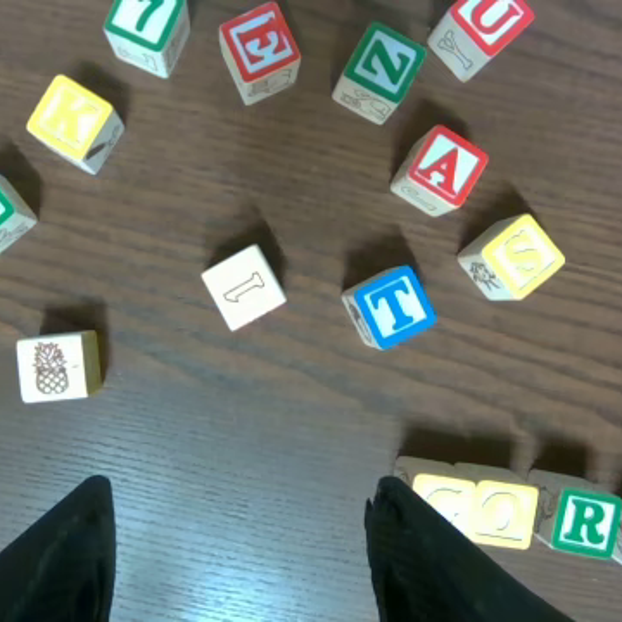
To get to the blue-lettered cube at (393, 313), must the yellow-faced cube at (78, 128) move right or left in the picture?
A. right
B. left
A
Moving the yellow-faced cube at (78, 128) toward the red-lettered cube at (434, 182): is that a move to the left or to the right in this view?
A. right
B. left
A
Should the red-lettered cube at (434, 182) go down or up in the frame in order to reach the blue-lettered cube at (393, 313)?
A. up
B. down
B
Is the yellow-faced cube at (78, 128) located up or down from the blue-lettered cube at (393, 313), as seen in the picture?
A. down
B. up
B
